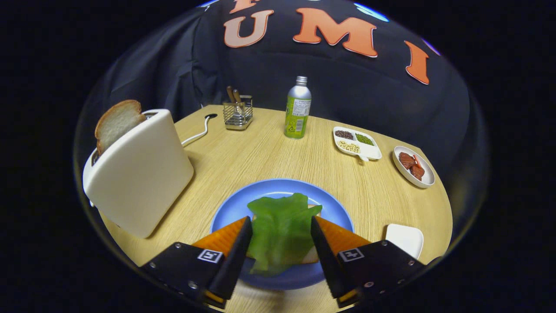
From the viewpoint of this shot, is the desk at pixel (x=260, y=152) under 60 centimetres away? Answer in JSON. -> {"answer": true}
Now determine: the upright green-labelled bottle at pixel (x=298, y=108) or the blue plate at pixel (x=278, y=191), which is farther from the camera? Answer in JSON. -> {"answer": "upright green-labelled bottle"}
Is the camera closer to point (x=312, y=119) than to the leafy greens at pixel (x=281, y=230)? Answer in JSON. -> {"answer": false}
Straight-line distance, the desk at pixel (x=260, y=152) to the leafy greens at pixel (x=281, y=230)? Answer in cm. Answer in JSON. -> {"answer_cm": 22.6}
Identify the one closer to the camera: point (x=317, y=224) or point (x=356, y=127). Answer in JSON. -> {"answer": "point (x=317, y=224)"}
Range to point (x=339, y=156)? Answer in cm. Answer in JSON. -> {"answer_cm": 34.7}
